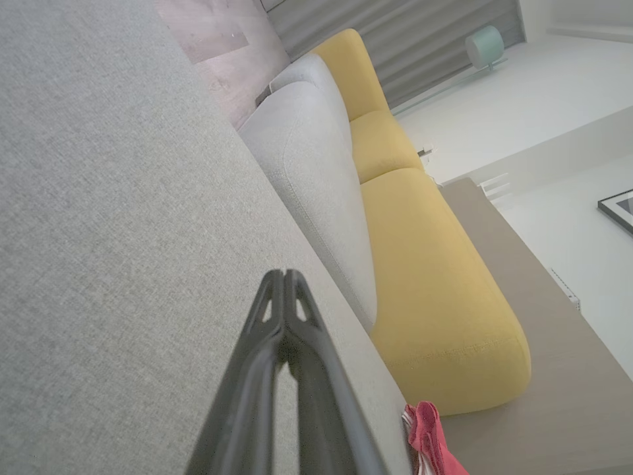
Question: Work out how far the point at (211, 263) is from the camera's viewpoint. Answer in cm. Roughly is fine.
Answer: 23 cm

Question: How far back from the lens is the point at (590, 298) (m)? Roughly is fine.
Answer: 1.36 m

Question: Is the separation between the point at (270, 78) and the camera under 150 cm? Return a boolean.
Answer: false

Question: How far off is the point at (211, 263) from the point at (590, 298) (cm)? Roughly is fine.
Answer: 165 cm

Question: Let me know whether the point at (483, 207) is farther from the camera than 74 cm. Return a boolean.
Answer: true

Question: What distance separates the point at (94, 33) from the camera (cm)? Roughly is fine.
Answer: 22 cm

